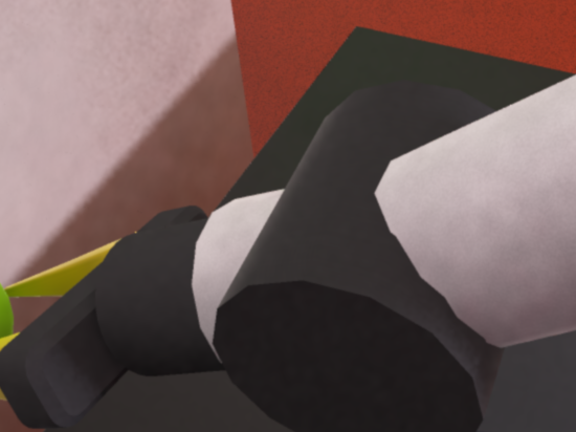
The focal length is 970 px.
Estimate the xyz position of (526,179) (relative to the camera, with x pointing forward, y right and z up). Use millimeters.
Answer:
(292, 72, 11)

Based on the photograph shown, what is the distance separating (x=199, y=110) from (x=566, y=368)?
0.561 m

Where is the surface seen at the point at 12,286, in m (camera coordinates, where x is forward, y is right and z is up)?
(0.575, -0.163, -0.042)

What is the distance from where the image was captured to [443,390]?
335 mm

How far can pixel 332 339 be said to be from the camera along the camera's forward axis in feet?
1.113

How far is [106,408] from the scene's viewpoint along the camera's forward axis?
27.12 inches

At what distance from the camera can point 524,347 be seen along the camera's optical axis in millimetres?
664

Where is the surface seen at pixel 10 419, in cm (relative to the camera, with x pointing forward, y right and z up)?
(91.7, -26.1, -19.2)

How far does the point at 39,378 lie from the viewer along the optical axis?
413 mm

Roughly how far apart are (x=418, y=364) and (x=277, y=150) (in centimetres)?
55.4

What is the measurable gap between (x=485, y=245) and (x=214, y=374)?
0.426m

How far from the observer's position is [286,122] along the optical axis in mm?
898

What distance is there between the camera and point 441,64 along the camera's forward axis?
37.01 inches

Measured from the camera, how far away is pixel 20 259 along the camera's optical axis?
2.833 ft

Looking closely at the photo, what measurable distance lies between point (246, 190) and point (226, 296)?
19.14 inches

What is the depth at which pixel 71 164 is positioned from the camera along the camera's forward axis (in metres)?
0.893
